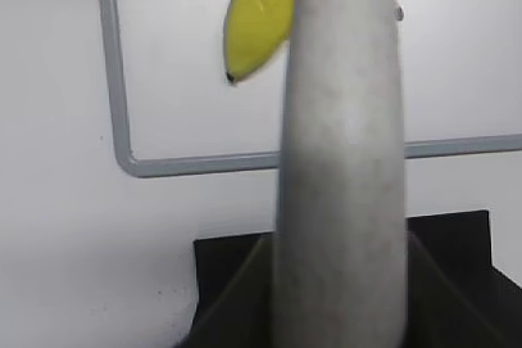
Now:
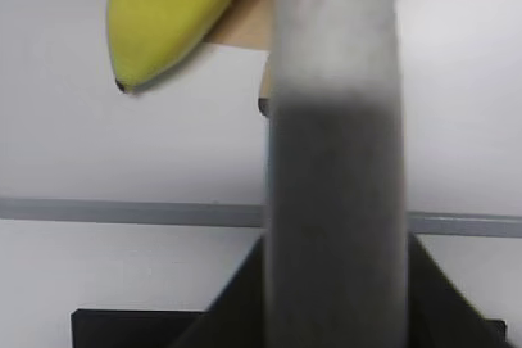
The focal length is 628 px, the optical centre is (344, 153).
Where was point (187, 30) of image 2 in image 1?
[282, 33]
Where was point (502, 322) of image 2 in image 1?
[486, 212]
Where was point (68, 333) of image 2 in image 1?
[191, 256]
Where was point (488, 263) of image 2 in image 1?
[470, 171]
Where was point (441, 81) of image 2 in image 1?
[432, 55]
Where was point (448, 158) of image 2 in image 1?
[441, 104]
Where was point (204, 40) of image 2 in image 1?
[279, 42]
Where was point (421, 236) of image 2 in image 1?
[427, 159]
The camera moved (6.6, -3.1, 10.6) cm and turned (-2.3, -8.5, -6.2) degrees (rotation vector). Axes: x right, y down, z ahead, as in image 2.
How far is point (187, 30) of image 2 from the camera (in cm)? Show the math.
Match in image 1: (282, 33)
Lens distortion: small
Without the rotation = (282, 33) rotated by (2.3, 8.5, 6.2) degrees = (390, 6)
Parallax in x = 390 - 187 = 203 px
Pixels from centre = 390 - 344 = 46 px
Depth = (focal length * move right - pixels from centre * move ahead) / parallax = (628 * 6.6 - 46 * 10.6) / 203 = (4144.8 - 487.6) / 203 = 3657.2 / 203 = 18.0 cm
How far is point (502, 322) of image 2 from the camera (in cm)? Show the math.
Match in image 1: (486, 212)
Lens distortion: small
Without the rotation = (486, 212) rotated by (2.3, 8.5, 6.2) degrees = (581, 210)
Parallax in y = 210 - 322 = -112 px
Pixels from centre = 210 - 153 = 57 px
Depth = (focal length * move down - pixels from centre * move ahead) / parallax = (628 * (-3.1) - 57 * 10.6) / (-112) = (-1946.8 - 604.2) / (-112) = -2551 / (-112) = 22.8 cm
